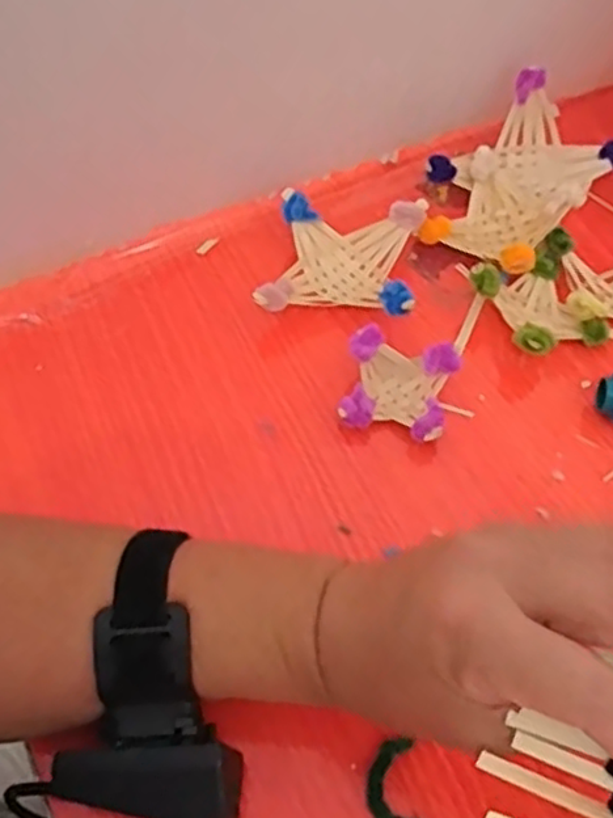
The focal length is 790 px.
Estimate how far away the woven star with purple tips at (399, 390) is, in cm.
41.0
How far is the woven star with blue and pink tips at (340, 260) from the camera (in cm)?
45.5
